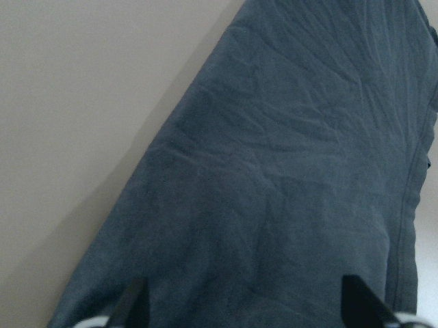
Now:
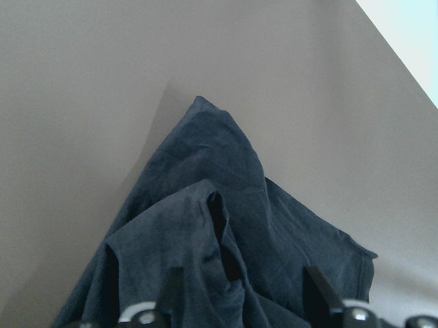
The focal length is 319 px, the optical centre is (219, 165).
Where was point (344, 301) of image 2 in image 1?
on the gripper
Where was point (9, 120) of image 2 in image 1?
out of view
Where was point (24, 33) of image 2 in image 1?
out of view
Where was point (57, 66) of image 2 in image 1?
out of view
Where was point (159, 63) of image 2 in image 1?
out of view
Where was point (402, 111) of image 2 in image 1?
out of view
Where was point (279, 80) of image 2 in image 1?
out of view
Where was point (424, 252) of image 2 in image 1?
out of view
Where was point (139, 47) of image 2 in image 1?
out of view
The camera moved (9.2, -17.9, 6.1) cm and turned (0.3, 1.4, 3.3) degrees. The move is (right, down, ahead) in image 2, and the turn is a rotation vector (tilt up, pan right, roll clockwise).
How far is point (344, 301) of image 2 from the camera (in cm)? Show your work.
Match in image 1: it moves with the camera, so can't triangulate
Depth by eye ≈ 11.1 cm
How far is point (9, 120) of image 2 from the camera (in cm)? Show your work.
Match in image 1: out of view, so can't triangulate
Depth by eye ≈ 19.8 cm
